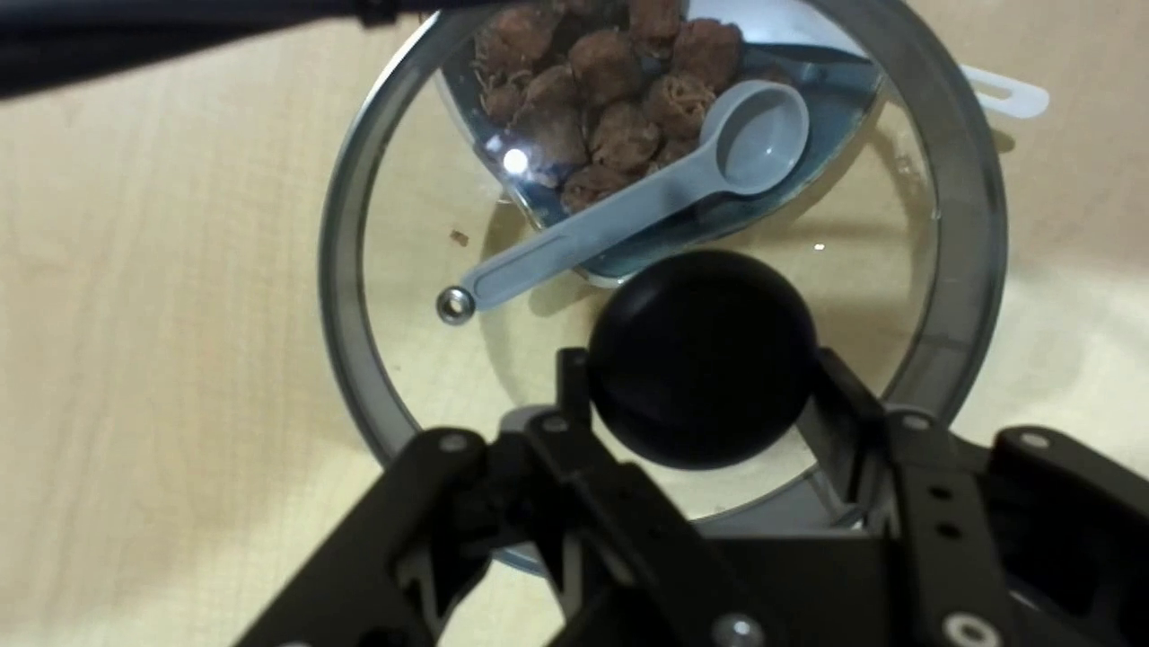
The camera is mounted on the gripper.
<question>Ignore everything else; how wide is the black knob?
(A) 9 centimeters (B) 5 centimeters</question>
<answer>B</answer>
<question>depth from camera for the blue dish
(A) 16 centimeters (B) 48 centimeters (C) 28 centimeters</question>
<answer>C</answer>
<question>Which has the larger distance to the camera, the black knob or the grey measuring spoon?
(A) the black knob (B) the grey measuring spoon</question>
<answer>B</answer>
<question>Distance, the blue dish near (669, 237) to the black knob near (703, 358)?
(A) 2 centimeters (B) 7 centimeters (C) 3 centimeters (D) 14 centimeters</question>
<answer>D</answer>
